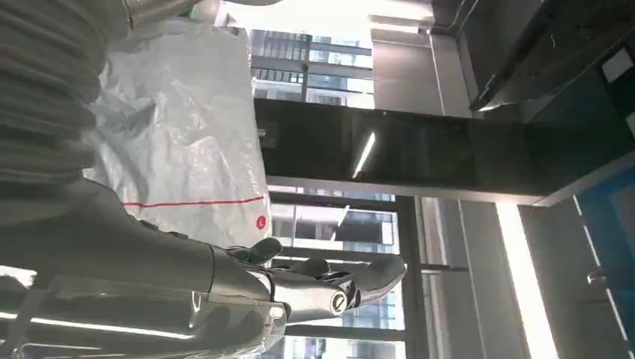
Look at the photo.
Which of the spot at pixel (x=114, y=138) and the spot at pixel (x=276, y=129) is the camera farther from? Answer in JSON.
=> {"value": "spot at pixel (x=276, y=129)"}
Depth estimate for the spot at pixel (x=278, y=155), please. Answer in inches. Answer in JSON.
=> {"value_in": 18.5}
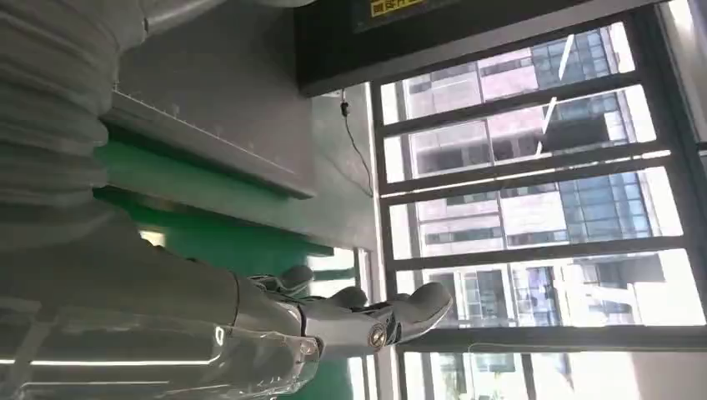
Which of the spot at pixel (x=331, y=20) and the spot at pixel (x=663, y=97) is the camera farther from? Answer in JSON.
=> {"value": "spot at pixel (x=663, y=97)"}
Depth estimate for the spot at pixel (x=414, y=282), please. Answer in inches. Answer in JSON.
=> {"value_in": 98.6}
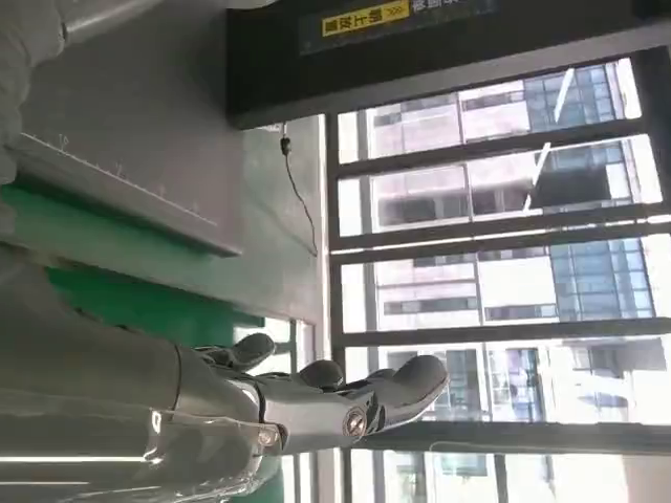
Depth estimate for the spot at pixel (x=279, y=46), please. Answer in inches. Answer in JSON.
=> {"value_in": 16.7}
